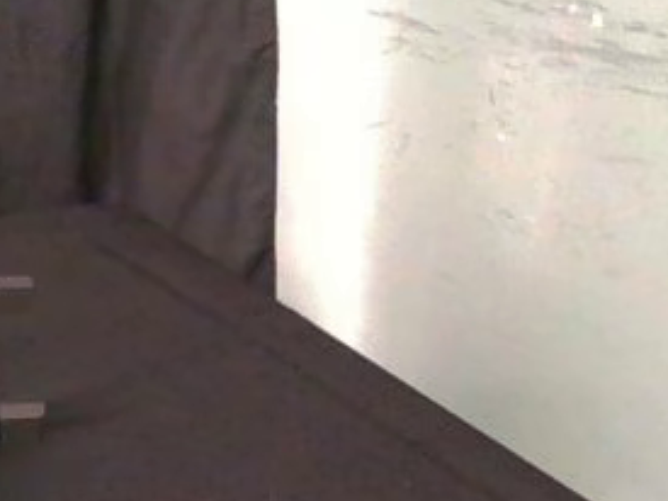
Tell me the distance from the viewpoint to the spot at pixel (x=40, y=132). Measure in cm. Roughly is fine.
Approximately 86 cm.
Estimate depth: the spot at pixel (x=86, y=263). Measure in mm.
Approximately 766 mm.
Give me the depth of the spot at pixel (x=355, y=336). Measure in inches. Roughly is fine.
Approximately 45 in.
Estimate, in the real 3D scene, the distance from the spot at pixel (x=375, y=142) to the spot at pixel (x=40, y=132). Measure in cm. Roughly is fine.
Approximately 36 cm.
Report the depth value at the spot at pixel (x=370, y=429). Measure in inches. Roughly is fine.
Approximately 22 in.
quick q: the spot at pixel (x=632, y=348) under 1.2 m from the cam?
Yep.
